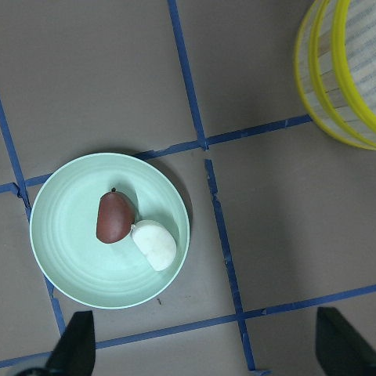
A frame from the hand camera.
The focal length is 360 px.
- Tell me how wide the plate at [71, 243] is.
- Maybe 20.1 cm.
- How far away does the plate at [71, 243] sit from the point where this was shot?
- Looks like 47.9 cm.
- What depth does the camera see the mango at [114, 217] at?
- Somewhere near 43.2 cm.
